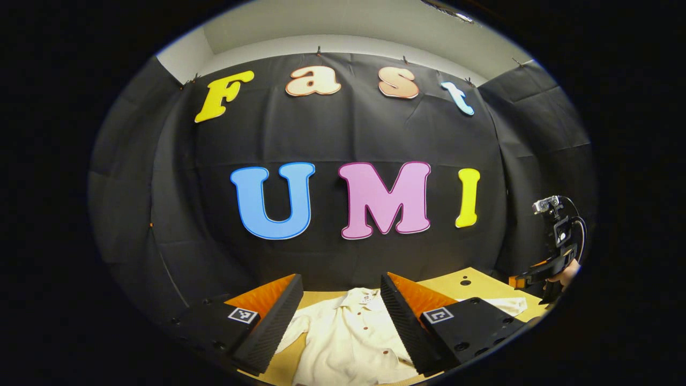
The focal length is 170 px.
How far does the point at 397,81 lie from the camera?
0.598 meters

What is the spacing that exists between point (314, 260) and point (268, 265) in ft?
0.723

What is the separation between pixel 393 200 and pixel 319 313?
54.7 cm

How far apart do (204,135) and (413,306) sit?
3.035 feet

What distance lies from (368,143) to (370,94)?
25.7 centimetres

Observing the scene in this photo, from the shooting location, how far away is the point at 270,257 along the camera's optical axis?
2.103 ft

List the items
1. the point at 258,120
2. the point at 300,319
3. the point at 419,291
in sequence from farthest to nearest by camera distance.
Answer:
the point at 258,120 → the point at 300,319 → the point at 419,291

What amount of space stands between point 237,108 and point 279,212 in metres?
0.560

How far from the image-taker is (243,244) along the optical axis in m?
0.629

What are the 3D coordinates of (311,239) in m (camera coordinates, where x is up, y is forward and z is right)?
(-0.187, 0.627, -0.123)

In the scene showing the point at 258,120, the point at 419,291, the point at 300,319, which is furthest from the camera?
the point at 258,120

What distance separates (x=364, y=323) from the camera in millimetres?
400

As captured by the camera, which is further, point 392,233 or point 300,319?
point 392,233

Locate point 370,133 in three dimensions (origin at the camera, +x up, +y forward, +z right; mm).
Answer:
(268, 597, 100)

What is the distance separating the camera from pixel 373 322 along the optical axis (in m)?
0.399

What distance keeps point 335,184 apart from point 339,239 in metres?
0.235

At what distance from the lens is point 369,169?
23.45 inches

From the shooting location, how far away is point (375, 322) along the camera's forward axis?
1.299ft

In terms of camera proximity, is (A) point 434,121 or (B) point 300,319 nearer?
(B) point 300,319

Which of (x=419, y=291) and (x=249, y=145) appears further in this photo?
(x=249, y=145)

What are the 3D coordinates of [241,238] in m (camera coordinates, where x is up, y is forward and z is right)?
(-0.202, 0.622, -0.433)

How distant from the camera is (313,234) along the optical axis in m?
0.624

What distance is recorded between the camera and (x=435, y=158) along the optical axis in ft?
2.000
